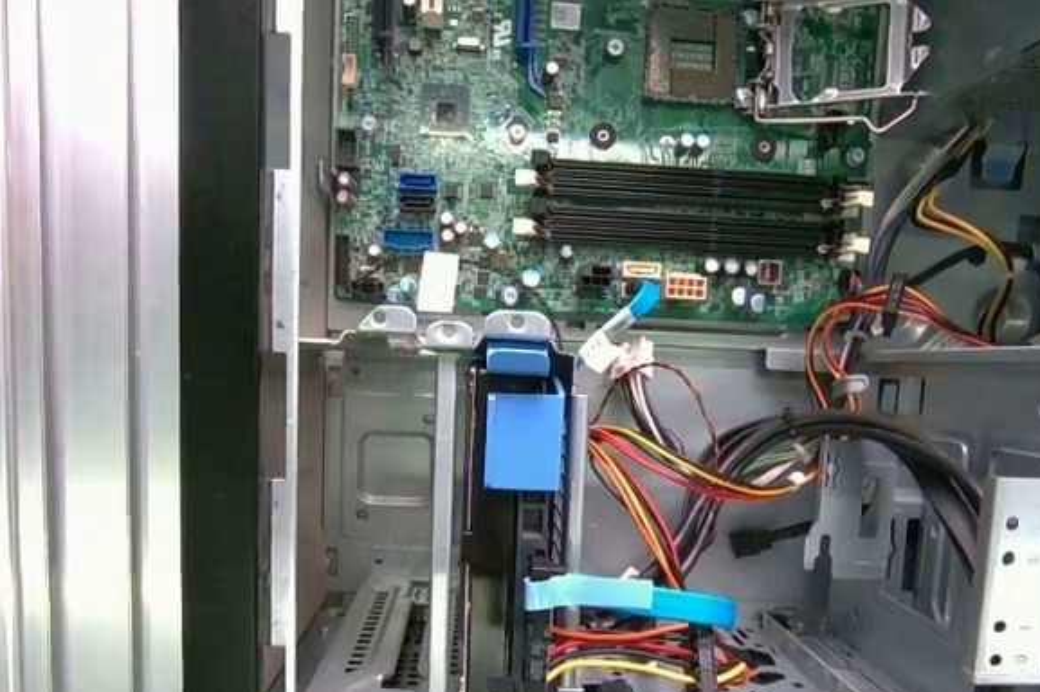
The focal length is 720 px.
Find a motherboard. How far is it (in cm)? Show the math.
Position in the image: (548, 154)
Edges: (333, 147), (866, 164)
Apparent size = sqrt((866 - 333)^2 + (164 - 147)^2) = 533 px
Physical size: about 24.3 cm
Depth = focal length * physical size / apparent size = 720 * 24.3 / 533 = 32.8 cm
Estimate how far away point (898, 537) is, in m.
0.349
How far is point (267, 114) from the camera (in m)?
0.169
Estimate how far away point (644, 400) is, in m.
0.322
